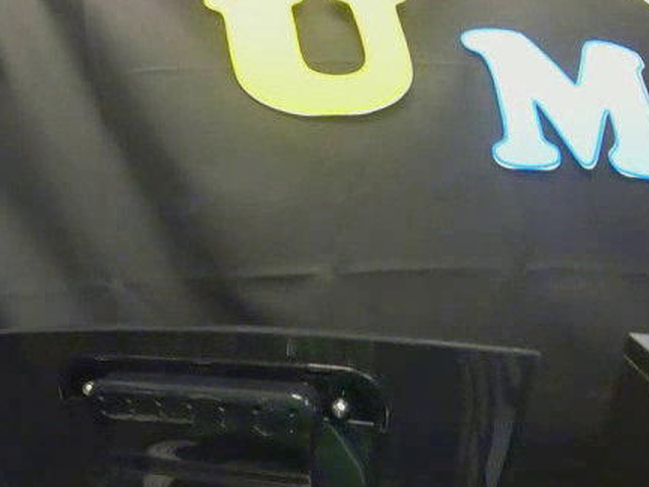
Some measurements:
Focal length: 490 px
**Check: the spot at (439, 447) nearer than 580 millimeters to camera?**
Yes

**Check: the spot at (254, 302) nearer than 1000 millimeters to camera?**
Yes

**Check: the spot at (141, 426) nearer than 200 millimeters to camera?**
No

**Check: the spot at (190, 124) nearer than 500 millimeters to camera?**
No

**Check: the spot at (45, 278) nearer than 500 millimeters to camera?**
No

**Check: the spot at (412, 193) nearer than 400 millimeters to camera?**
No

